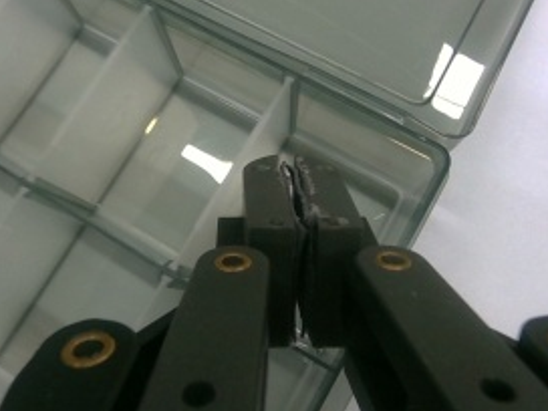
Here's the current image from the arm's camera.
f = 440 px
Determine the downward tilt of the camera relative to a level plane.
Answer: 78°
